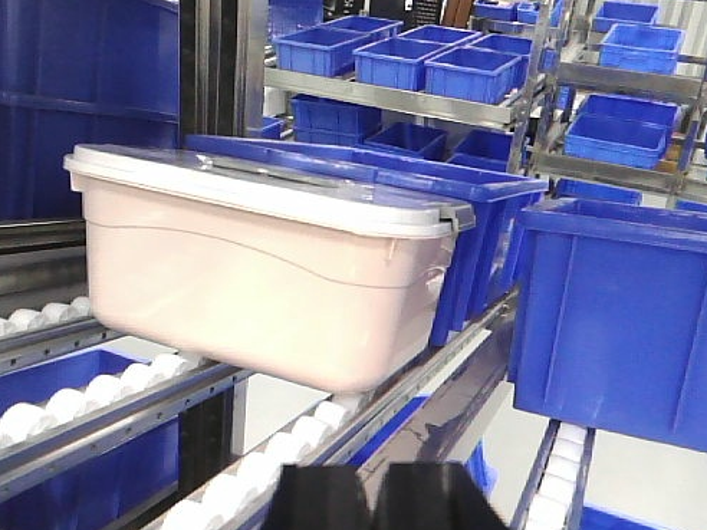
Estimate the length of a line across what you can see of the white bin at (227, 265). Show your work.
Actual span ≈ 28.8 cm
Edge pixels: (89, 240), (435, 303)
Span in pixels = sqrt((435 - 89)^2 + (303 - 240)^2) = 352 px
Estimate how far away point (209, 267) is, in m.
0.55
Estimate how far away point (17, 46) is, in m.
0.83
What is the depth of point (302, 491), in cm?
10.2
